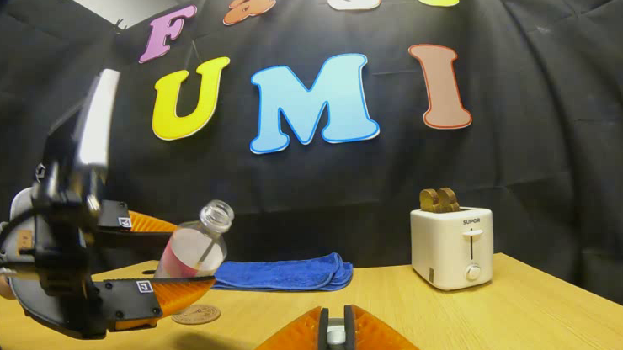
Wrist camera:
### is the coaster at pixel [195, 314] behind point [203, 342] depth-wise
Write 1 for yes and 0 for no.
1

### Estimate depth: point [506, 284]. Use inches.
14.4 in

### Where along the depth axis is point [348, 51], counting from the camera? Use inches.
30.7 in

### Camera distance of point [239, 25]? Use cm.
91.4 cm

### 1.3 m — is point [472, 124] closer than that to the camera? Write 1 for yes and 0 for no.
1

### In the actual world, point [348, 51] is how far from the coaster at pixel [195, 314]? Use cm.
88.8 cm

